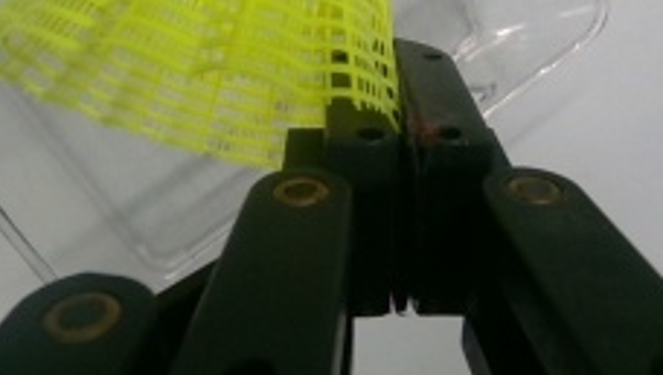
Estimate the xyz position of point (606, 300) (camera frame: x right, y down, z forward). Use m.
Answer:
(0.027, 0.011, 0.062)

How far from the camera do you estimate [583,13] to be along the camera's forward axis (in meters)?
0.293

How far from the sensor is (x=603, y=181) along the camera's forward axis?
290 millimetres

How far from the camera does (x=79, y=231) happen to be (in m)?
0.207

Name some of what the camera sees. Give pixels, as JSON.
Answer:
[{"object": "mesh skirt", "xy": [216, 4]}]

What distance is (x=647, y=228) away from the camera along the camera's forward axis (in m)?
0.298

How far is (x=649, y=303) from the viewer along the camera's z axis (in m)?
0.061

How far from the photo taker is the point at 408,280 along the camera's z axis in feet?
0.312

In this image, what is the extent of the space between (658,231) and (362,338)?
16.0cm

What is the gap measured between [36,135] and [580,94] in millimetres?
229

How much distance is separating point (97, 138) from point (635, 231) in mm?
239

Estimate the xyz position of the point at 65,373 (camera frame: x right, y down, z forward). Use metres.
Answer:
(-0.023, 0.016, 0.057)

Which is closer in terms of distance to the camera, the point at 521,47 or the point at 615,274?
the point at 615,274

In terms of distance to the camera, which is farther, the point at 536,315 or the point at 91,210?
the point at 91,210

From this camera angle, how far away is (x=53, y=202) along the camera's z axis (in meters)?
0.205

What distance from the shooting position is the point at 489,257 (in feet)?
0.263

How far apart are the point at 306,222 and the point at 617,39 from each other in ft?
0.909

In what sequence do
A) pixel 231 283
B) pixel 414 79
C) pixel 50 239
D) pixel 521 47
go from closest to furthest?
pixel 231 283 → pixel 414 79 → pixel 50 239 → pixel 521 47
